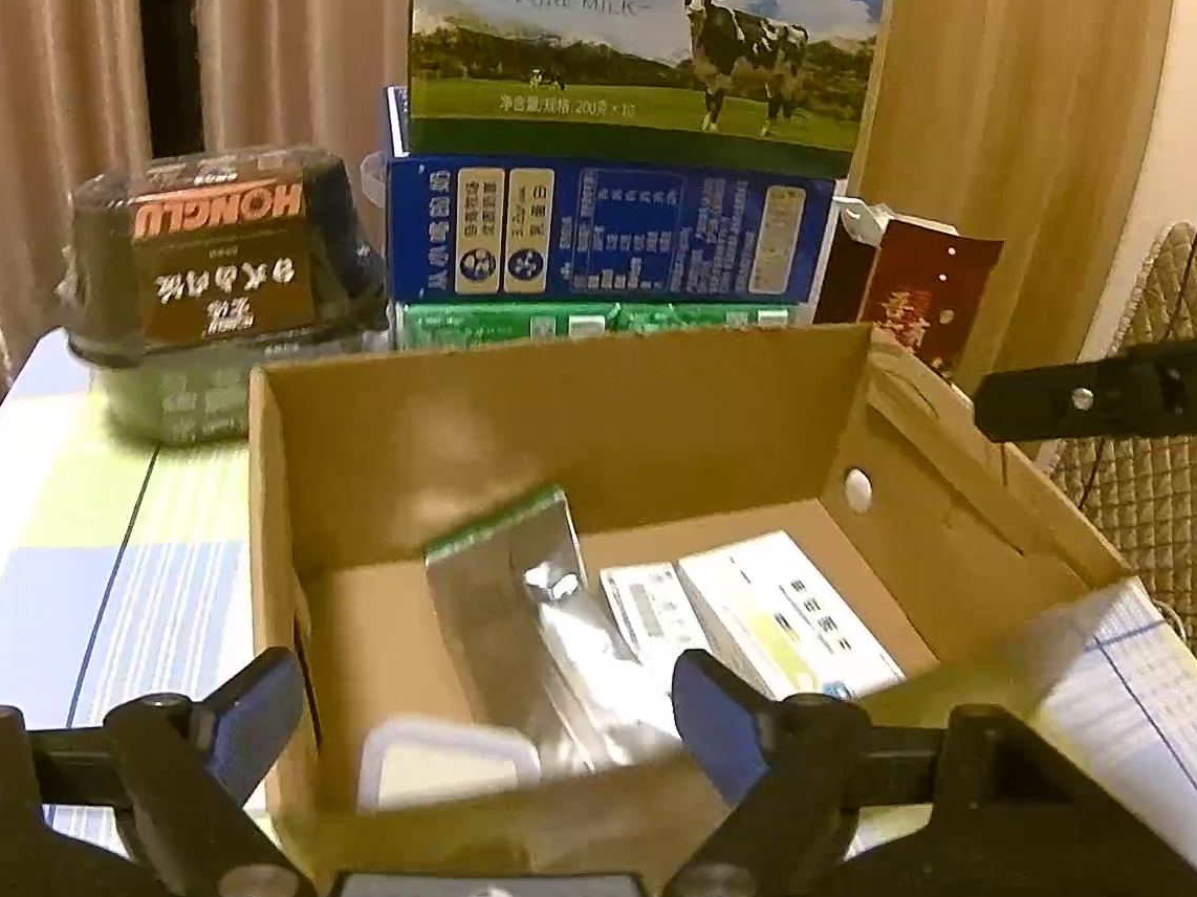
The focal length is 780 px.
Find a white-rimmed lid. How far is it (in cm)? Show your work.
Location: (447, 765)
Edge pixels: (359, 769), (530, 741)
Span in pixels = sqrt((530 - 359)^2 + (769 - 741)^2) = 173 px
Physical span ≈ 8.0 cm
Distance from the camera = focal length * physical span / span in pixels = 780 * 8.0 / 173 = 36.1 cm
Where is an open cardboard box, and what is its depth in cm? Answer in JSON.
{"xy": [578, 433], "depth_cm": 41.4}
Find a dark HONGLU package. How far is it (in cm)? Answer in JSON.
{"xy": [217, 255], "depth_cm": 43.7}
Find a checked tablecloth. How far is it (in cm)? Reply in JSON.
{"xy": [84, 561], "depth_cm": 43.0}
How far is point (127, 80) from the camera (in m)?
1.209
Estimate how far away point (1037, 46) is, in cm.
62.3
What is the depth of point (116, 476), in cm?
49.3
